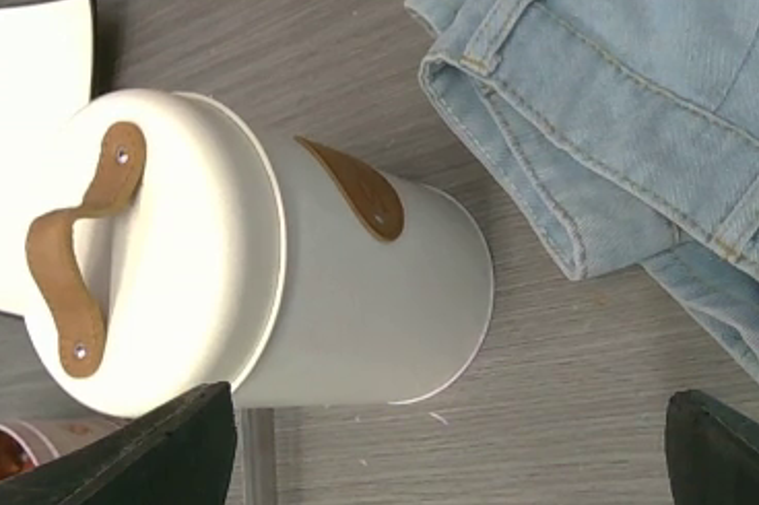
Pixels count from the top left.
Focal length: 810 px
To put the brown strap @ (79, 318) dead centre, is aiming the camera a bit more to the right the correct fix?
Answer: no
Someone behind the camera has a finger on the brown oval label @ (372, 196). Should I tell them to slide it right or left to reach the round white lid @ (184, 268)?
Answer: left
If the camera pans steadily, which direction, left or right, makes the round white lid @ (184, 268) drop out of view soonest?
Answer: right
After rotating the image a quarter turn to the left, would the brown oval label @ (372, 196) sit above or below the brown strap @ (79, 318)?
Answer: above
